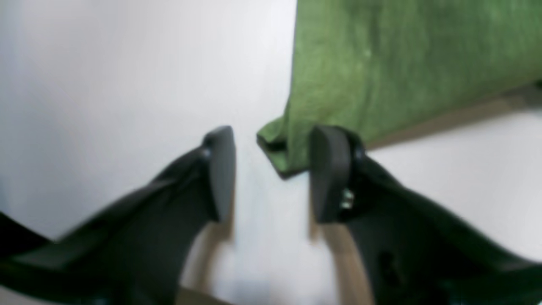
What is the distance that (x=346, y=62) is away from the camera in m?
0.117

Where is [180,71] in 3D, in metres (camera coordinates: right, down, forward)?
(-0.053, -0.046, 0.127)

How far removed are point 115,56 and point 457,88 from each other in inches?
7.11

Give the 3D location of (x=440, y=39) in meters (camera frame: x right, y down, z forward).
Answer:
(0.077, -0.054, 0.106)

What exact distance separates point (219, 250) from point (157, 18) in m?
0.134

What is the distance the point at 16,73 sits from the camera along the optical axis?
5.44 inches

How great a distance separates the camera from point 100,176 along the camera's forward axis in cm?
13.3

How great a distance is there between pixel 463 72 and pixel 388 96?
3.3 centimetres

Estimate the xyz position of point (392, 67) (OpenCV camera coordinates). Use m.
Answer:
(0.058, -0.043, 0.115)

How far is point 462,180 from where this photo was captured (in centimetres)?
11.2

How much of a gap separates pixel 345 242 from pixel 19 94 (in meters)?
0.212

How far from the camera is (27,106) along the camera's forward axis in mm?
137

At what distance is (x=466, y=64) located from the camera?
0.103m

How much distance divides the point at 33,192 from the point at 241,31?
0.157 meters

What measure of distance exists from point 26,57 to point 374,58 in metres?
0.205

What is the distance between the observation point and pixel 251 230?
0.408ft

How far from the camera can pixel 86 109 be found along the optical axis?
0.133 meters

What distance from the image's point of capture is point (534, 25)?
0.094 m
